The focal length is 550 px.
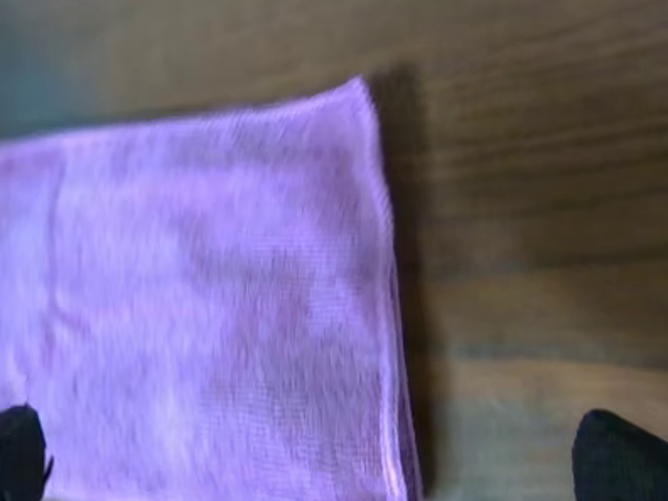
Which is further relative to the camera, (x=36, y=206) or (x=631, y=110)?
(x=36, y=206)

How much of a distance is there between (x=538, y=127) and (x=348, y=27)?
79mm

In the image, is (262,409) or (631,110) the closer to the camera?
(631,110)

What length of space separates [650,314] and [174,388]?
15.9 centimetres

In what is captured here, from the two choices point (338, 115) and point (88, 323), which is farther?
point (88, 323)

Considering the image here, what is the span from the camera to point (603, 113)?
16.6 cm

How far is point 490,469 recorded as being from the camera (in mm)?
161

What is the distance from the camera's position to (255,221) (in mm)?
203

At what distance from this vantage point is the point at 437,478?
166 mm

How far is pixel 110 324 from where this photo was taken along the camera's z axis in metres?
0.220

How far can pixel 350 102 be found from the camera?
0.194 metres

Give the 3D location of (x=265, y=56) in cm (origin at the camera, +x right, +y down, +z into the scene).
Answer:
(-2.7, -7.6, 21.3)

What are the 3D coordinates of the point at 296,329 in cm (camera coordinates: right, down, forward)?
(-1.3, 2.8, 19.0)

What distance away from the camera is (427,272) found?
0.177m

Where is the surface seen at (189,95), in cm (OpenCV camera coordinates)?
(-6.0, -6.4, 22.4)

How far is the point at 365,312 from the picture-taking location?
0.182m

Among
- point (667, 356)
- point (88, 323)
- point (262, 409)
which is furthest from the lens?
point (88, 323)

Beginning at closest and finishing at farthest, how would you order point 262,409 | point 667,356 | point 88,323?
point 667,356
point 262,409
point 88,323

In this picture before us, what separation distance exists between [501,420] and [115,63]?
0.709ft

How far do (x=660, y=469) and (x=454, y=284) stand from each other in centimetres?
10.0

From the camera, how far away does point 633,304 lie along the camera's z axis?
15.5 centimetres

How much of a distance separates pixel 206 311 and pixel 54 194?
0.325 ft
